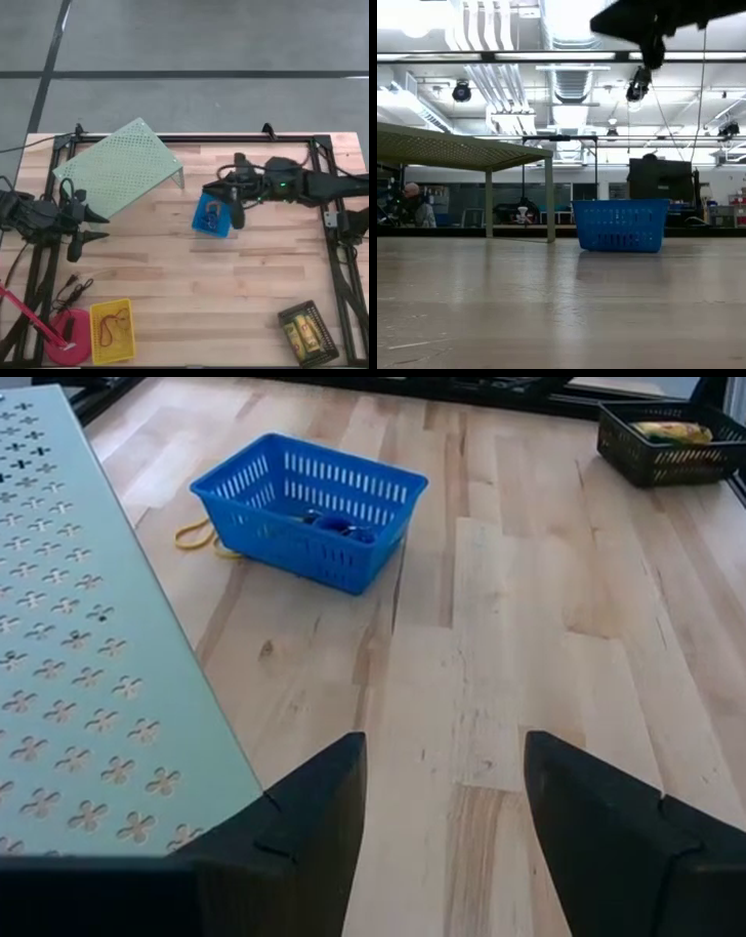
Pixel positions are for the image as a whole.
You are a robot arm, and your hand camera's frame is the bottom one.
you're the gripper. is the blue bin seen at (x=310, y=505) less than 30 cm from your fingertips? No.
